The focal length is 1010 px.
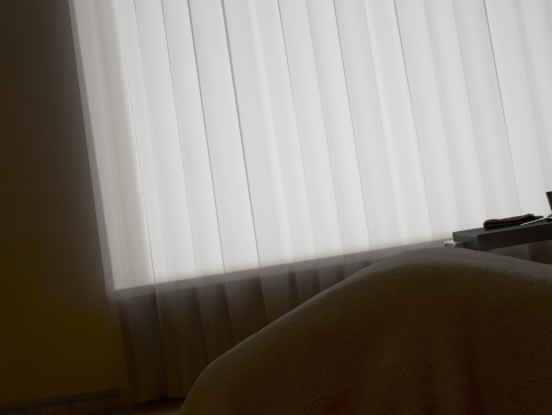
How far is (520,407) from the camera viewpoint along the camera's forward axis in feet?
6.14

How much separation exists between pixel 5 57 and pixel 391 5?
1.59 meters

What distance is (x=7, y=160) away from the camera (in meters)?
4.16

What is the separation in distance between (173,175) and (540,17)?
4.99ft

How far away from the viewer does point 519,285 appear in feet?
6.21

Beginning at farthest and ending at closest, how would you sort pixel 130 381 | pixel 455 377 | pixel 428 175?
1. pixel 130 381
2. pixel 428 175
3. pixel 455 377

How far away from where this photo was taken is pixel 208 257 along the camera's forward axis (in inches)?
154

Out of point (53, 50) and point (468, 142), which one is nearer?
point (468, 142)

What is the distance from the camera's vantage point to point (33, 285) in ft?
13.6

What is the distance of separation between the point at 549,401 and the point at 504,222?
106 cm

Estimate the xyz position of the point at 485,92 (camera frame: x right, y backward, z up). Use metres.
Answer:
(0.78, -3.69, 0.43)

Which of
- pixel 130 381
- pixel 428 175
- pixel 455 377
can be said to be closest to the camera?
pixel 455 377

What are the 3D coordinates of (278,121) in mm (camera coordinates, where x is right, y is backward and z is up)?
(10, -3841, 328)

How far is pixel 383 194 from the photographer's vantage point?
376 cm

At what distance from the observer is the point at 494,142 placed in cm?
369

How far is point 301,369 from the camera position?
1958 mm

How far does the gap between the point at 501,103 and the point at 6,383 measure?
2.25m

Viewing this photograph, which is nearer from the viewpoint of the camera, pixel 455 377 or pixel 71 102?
pixel 455 377

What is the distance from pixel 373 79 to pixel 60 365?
66.4 inches

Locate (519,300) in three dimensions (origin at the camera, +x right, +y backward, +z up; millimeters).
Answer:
(456, -1880, -173)

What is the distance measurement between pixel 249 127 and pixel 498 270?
80.1 inches

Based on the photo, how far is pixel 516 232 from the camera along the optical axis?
8.57 feet

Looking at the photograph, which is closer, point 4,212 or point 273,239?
point 273,239
